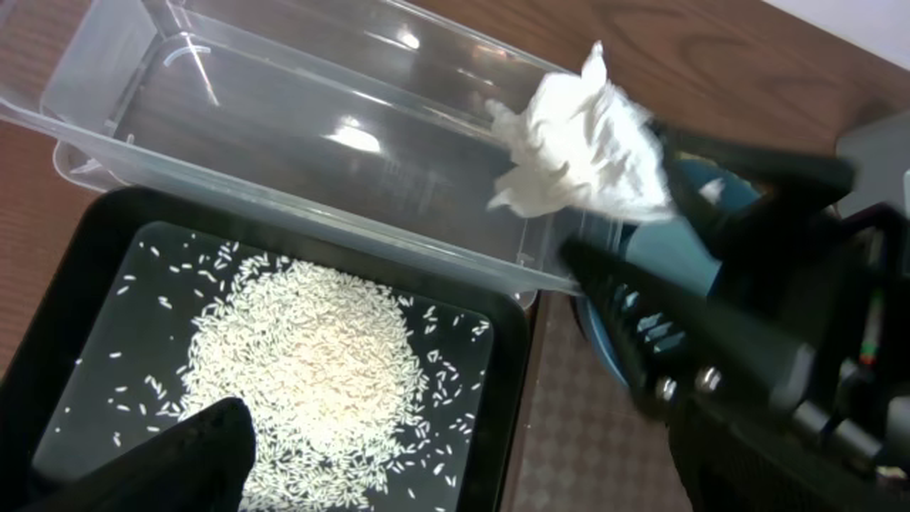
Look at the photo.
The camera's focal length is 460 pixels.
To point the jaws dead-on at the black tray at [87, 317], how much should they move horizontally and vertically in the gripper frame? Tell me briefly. Shift 22.0 centimetres to the left and 7.9 centimetres down.
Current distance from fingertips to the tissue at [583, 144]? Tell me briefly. Looks like 14.5 centimetres.
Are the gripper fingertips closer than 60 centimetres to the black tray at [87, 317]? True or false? True
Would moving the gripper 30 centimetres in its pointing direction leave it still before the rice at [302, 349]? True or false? False
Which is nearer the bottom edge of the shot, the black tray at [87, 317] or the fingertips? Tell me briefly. The fingertips are closer to the bottom edge than the black tray at [87, 317].
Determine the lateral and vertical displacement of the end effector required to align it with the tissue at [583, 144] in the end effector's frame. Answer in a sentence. The gripper should go 5.5 centimetres to the right and 2.8 centimetres up.
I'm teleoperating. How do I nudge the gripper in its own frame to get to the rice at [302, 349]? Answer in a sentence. Go 10.1 centimetres to the left, 11.3 centimetres down and 17.2 centimetres forward.
